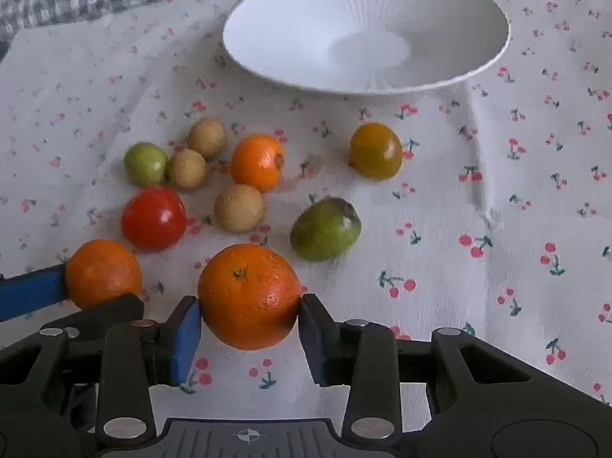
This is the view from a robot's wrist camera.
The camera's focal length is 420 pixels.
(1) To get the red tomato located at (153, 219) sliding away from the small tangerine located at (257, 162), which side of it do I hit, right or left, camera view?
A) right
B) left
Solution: A
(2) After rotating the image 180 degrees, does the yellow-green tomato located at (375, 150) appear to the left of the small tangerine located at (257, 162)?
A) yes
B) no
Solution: A
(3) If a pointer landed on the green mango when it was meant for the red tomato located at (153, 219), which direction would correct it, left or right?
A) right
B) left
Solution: B
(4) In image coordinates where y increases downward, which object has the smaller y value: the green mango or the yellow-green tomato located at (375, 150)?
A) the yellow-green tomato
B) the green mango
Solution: A
